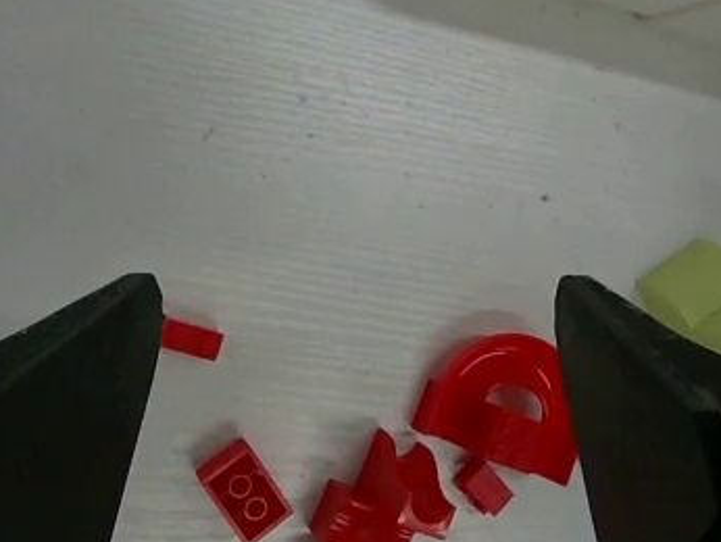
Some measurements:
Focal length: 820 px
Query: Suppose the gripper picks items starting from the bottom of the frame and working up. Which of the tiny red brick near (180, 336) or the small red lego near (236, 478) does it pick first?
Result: the small red lego
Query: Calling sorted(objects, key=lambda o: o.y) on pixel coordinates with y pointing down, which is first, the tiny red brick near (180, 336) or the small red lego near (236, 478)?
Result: the tiny red brick
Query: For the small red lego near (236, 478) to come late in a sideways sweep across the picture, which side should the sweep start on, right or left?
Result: right
